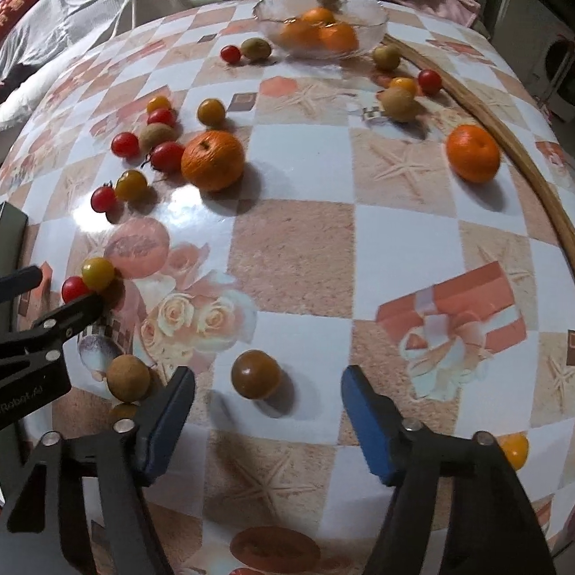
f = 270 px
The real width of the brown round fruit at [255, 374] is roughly 2.1 centimetres.
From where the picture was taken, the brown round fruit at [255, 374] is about 11.1 centimetres away.
